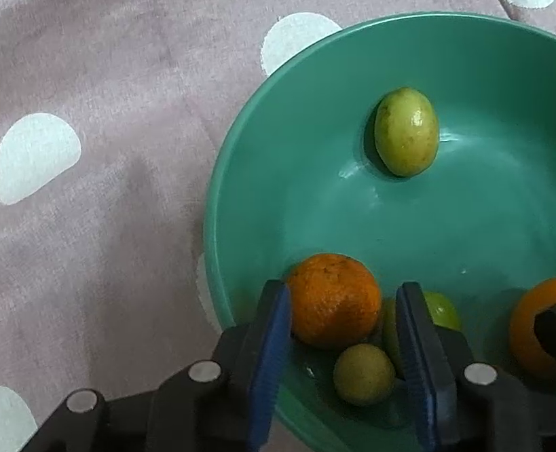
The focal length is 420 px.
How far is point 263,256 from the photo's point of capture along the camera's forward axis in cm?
16.6

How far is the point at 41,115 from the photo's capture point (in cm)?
24.2

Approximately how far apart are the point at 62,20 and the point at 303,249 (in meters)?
0.202

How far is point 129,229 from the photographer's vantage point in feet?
0.670

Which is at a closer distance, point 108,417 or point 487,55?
point 108,417

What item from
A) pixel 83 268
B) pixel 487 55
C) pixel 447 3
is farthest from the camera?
pixel 447 3

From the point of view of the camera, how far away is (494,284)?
0.184 metres

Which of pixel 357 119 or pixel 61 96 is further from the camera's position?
pixel 61 96

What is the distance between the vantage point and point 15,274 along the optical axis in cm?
21.0

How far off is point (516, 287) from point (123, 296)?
0.196 metres

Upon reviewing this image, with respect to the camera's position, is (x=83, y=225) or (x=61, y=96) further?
(x=61, y=96)

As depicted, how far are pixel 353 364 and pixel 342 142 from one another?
0.365ft

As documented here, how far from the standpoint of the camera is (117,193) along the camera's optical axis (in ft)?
0.693

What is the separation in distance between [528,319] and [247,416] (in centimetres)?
12.7

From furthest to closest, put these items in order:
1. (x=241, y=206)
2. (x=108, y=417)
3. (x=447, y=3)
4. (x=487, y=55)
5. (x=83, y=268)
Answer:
(x=447, y=3) → (x=83, y=268) → (x=487, y=55) → (x=241, y=206) → (x=108, y=417)

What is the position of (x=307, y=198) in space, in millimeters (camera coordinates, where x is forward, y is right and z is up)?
(201, 14, 13)

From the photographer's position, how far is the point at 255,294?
0.144 m

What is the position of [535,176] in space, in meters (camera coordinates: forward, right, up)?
(0.200, 0.143, 0.026)

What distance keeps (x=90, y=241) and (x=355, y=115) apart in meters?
0.156

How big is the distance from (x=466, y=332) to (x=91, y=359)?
0.610 ft

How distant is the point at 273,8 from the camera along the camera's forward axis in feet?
0.899

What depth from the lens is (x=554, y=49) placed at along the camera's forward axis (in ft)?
0.516

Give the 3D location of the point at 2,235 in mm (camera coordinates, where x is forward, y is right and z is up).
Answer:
(207, -164, -10)
